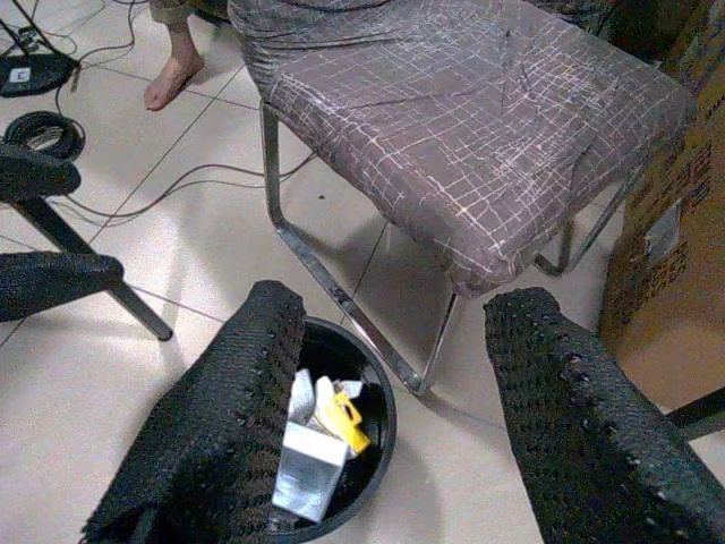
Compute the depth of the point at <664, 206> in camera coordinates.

29.0 in

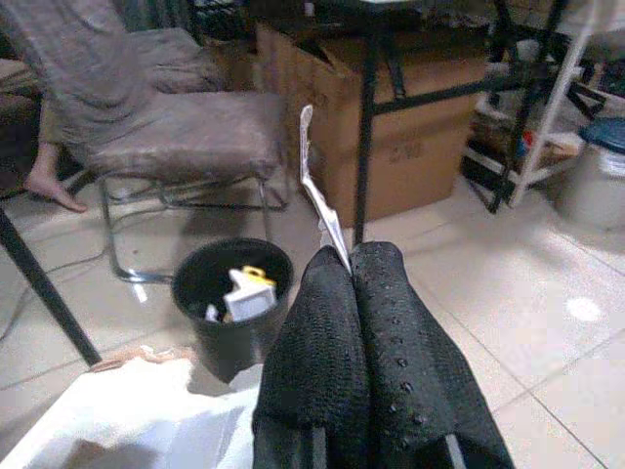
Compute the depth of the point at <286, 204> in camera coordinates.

55.5 in

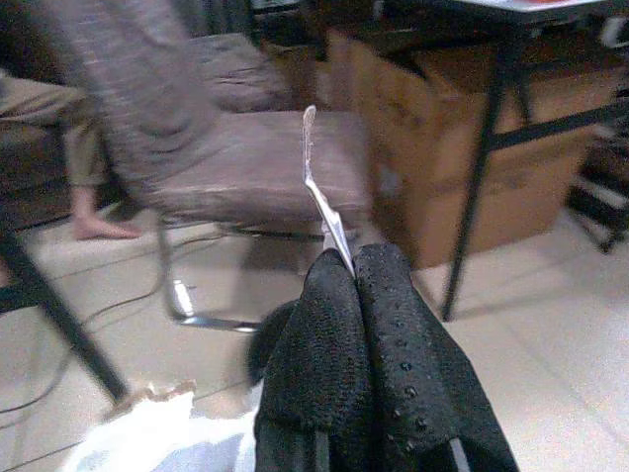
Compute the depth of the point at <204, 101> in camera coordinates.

38.4 in

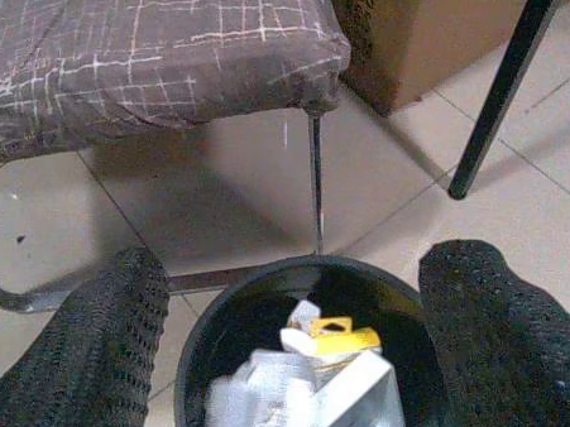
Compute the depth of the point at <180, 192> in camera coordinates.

32.3 in

